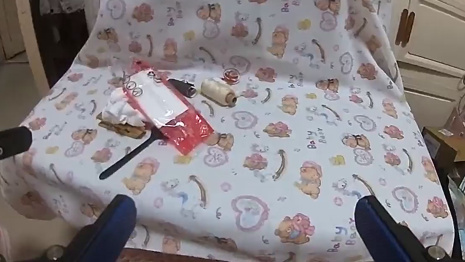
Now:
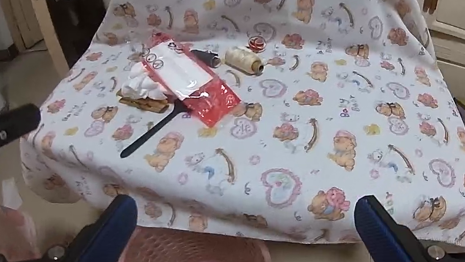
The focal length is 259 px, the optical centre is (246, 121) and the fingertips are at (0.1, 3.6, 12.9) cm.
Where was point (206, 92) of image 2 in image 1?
[181, 121]
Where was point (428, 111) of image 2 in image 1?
[393, 142]
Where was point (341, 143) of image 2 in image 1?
[307, 172]
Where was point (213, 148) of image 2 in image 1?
[187, 174]
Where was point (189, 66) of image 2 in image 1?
[166, 96]
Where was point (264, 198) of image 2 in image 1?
[234, 222]
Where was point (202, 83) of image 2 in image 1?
[178, 113]
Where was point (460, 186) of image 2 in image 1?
[423, 211]
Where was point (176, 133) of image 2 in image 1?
[152, 159]
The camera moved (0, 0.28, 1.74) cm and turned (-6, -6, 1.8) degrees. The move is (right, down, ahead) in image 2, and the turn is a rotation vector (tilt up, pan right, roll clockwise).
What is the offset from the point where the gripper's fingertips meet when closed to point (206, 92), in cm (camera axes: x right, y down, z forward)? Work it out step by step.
Same point in image 1: (181, 121)
Lens distortion: small
Corrected for the turn = (181, 121) rotated by (6, 6, -1.8) degrees = (209, 96)
Disparity in y = 96 - 92 = 4 px, too small to triangulate
Depth by eye: about 26.2 cm
Right of the camera = (x - centre x) * depth / focal length = (206 - 246) * 26.2 / 259 = -4.0 cm
Down from the camera = (y - centre y) * depth / focal length = (92 - 121) * 26.2 / 259 = -2.9 cm
Offset = (right, down, depth) - fingertips = (-4.0, -2.9, 26.2) - (0.1, 3.6, 12.9) = (-4.1, -6.5, 13.3) cm
Between the fingers? no
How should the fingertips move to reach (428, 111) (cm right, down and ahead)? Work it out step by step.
Same point in image 1: (393, 142)
Lens distortion: too large to triangulate
Depth by eye: about 26.3 cm
Right of the camera: about 22.5 cm
Down from the camera: about -1.3 cm
Offset = (right, down, depth) - fingertips = (22.5, -1.3, 26.3) - (0.1, 3.6, 12.9) = (22.4, -4.9, 13.4) cm
Between the fingers? no
